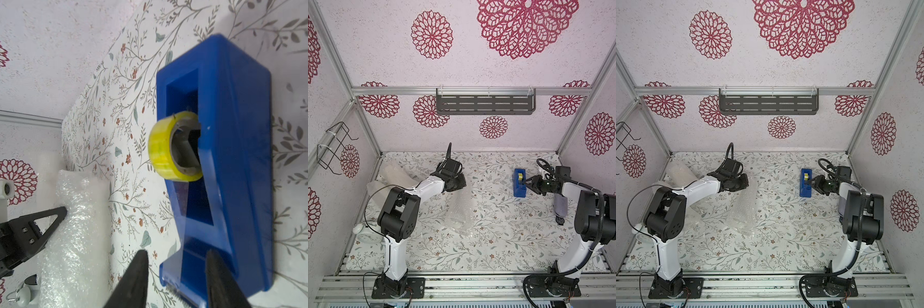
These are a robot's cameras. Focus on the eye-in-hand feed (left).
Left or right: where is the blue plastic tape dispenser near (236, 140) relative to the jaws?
Right.

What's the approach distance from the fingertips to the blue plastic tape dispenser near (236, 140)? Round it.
Around 4 cm.

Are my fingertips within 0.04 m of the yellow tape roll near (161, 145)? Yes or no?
No.

